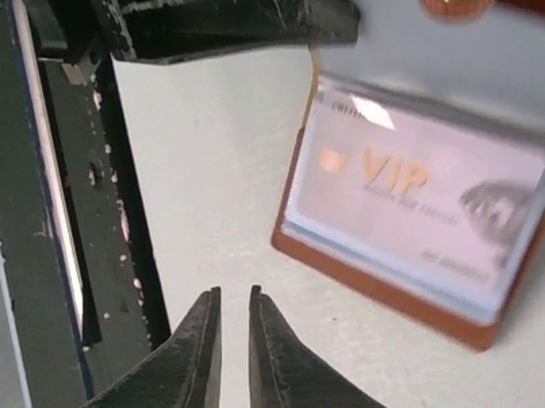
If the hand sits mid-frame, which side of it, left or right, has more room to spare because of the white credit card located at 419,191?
left
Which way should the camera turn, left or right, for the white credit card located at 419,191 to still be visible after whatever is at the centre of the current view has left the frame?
right
